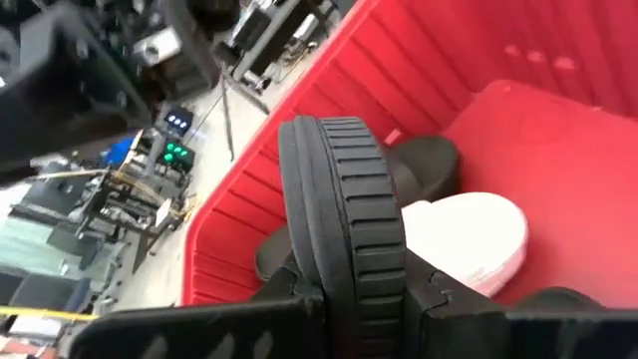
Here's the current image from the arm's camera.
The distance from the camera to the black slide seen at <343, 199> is 7.6 cm.
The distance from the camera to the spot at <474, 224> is 27.6 cm.
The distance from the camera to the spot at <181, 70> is 16.3 cm.
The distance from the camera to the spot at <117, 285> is 462.3 cm.
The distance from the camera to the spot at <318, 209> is 7.5 cm.
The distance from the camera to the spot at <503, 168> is 34.5 cm.
